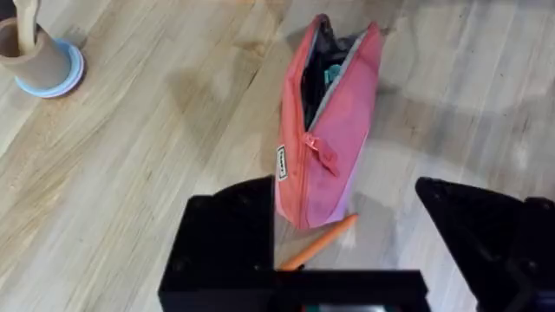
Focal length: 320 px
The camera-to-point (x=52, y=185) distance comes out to 37.2 cm.
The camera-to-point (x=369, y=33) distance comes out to 32.6 cm.
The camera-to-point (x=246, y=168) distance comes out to 37.8 cm.
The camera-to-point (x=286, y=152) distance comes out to 30.3 cm.
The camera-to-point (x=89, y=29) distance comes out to 42.4 cm.
